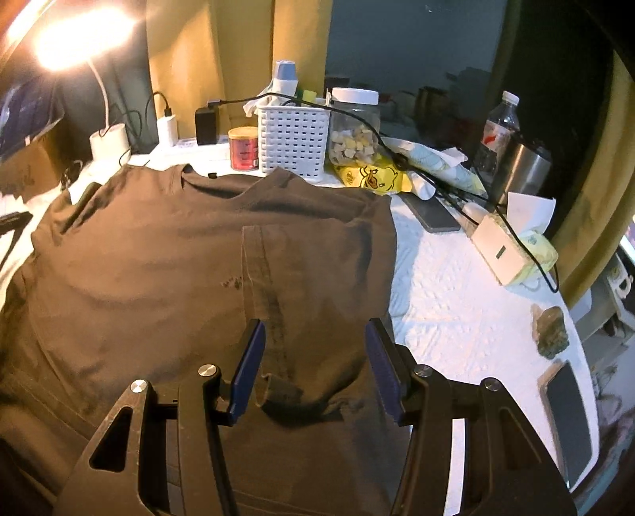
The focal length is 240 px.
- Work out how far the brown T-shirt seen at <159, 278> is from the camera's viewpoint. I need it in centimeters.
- About 20.0 cm.
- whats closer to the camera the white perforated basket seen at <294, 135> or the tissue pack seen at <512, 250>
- The tissue pack, I think.
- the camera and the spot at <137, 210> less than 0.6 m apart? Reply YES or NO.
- YES
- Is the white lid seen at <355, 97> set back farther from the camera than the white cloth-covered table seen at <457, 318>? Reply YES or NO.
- YES
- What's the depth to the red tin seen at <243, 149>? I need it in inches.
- It's about 13.2 in away.
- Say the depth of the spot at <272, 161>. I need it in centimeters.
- That's 32.2 cm.
